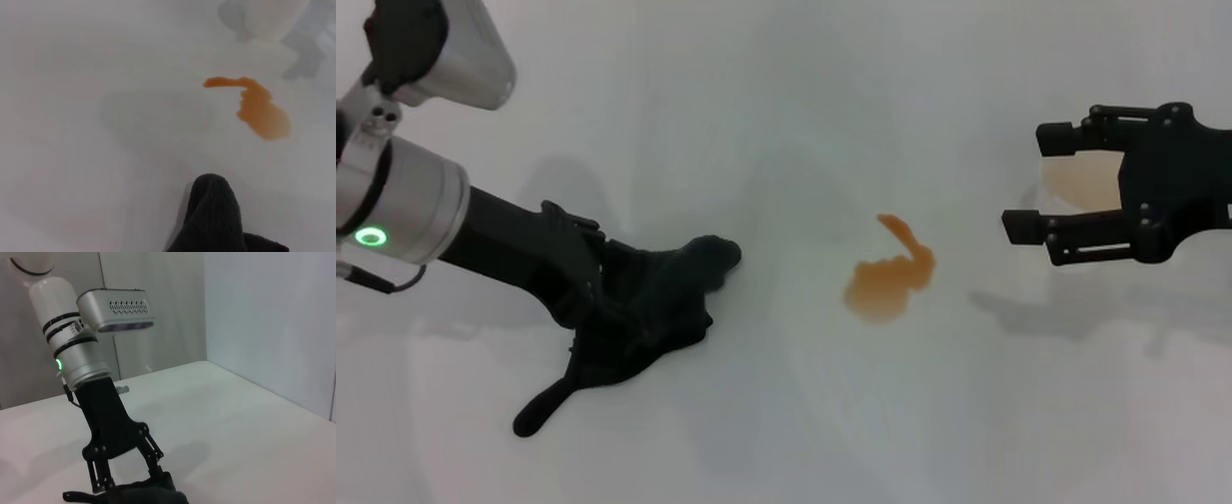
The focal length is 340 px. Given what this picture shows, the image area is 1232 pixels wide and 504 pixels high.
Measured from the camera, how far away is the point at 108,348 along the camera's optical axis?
205.6 cm

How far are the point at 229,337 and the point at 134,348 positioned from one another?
1095mm

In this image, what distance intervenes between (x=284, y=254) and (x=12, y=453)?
0.557 metres

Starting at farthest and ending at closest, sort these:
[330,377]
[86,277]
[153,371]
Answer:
[86,277]
[153,371]
[330,377]

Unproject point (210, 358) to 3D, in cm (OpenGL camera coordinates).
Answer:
(10.9, 5.0, -86.7)

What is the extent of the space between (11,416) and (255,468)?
0.479 metres

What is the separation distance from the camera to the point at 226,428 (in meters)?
0.576

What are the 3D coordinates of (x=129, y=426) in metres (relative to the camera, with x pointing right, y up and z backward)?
(-0.043, -0.055, -0.383)

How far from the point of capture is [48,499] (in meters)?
0.452

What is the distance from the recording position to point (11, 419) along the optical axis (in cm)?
66.5

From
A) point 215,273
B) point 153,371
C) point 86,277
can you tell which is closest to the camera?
point 215,273

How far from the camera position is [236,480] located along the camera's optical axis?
454 mm

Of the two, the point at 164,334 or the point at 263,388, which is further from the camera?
the point at 164,334

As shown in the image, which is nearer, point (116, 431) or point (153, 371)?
point (116, 431)

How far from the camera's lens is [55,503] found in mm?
442

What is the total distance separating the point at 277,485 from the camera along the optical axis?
0.442 m

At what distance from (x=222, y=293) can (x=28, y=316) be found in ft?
4.242

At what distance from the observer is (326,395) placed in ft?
1.863

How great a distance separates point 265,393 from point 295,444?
178 millimetres

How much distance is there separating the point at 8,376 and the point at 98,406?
5.344ft

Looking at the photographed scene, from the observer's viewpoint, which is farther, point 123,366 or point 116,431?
point 123,366

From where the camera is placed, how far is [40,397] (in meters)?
1.926

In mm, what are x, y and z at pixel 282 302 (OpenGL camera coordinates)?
(203, 135, -608)
